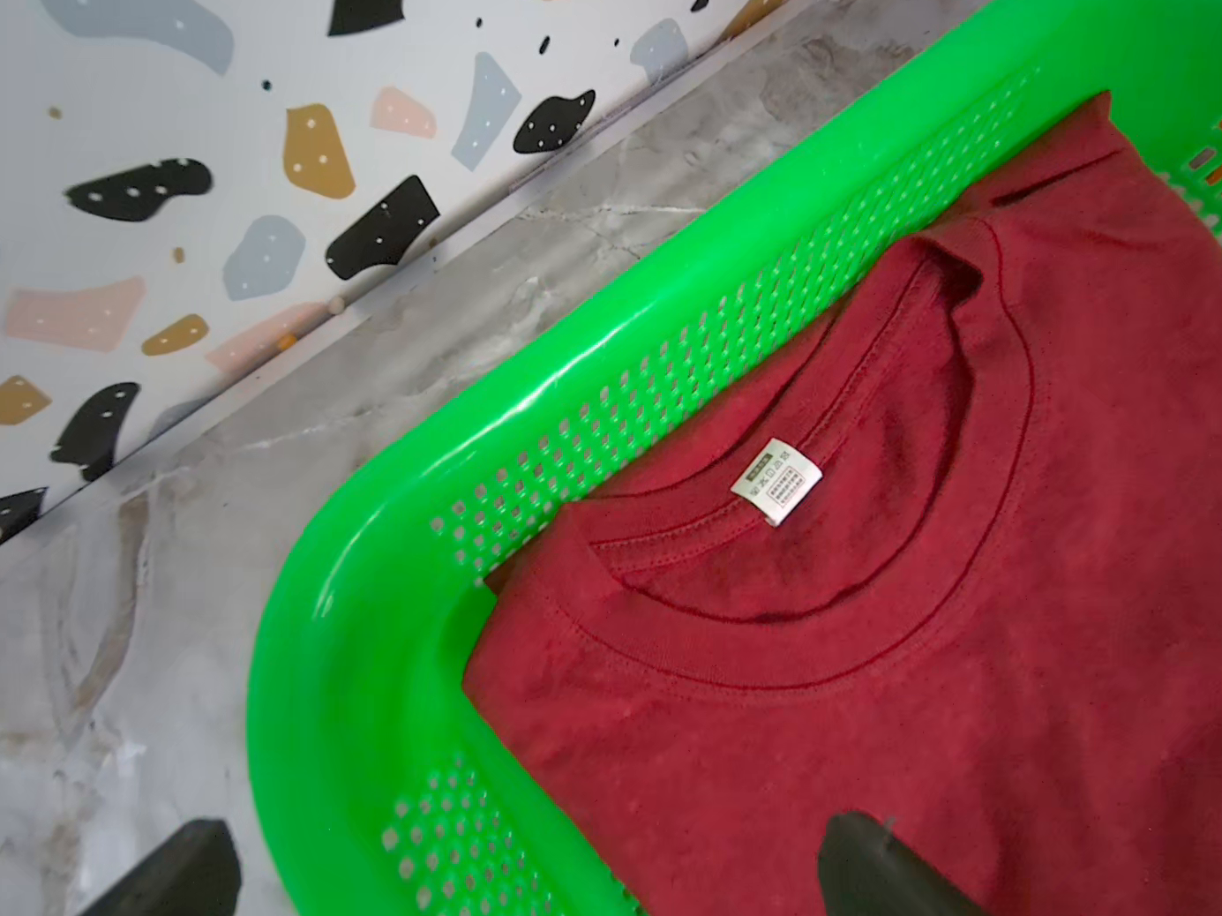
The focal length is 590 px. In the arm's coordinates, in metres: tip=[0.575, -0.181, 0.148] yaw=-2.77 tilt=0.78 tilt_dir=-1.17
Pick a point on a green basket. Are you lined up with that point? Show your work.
Green basket: at (464, 906)
Where the gripper would land if lowered vertically: (543, 777)
Gap right in the picture ~ -0.020 m
Gap up in the picture ~ -0.026 m
Picture right, in the arm's axes = (cos(yaw), sin(yaw)) = (cos(-2.77), sin(-2.77)) = (-0.932, -0.363)
Picture up, in the arm's axes = (-sin(yaw), cos(yaw)) = (0.363, -0.932)
Move = gap right * picture right + gap up * picture up = -0.020 * (-0.932, -0.363) + (-0.026) * (0.363, -0.932) = (0.009, 0.031) m
Target = tip + move = (0.575, -0.181) + (0.009, 0.031) = (0.584, -0.150) m
Distance to move = sqrt(0.009**2 + 0.031**2) = 0.032 m
Lined up (within 0.02 m)? 0.032 >= 0.02, so no
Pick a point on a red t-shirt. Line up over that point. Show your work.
Red t-shirt: at (1046, 646)
Where the gripper would land if lowered vertically: (543, 777)
Gap right in the picture ~ 0.157 m
Gap up in the picture ~ 0.036 m
Picture right, in the arm's axes = (cos(yaw), sin(yaw)) = (cos(-2.77), sin(-2.77)) = (-0.932, -0.363)
Picture up, in the arm's axes = (-sin(yaw), cos(yaw)) = (0.363, -0.932)
Move = gap right * picture right + gap up * picture up = 0.157 * (-0.932, -0.363) + 0.036 * (0.363, -0.932) = (-0.133, -0.091) m
Target = tip + move = (0.575, -0.181) + (-0.133, -0.091) = (0.442, -0.272) m
Distance to move = sqrt((-0.133)**2 + (-0.091)**2) = 0.161 m
Lined up already (within 0.02 m)? 0.161 >= 0.02, so no
